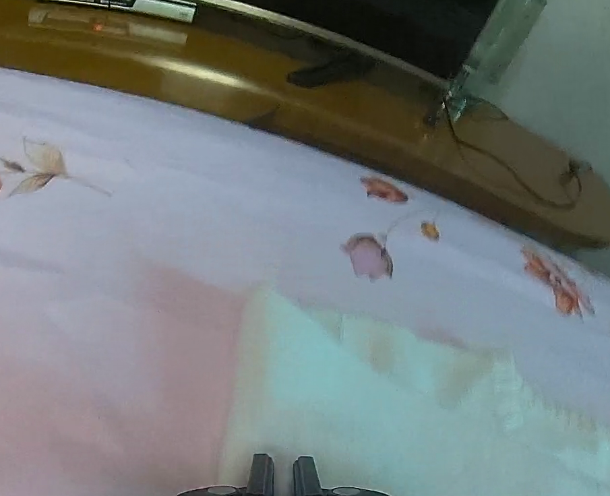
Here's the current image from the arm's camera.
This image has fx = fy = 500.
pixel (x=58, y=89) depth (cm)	29
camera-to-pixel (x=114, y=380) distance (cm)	16
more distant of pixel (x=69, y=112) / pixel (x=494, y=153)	pixel (x=494, y=153)
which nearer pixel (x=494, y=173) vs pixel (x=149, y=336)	pixel (x=149, y=336)
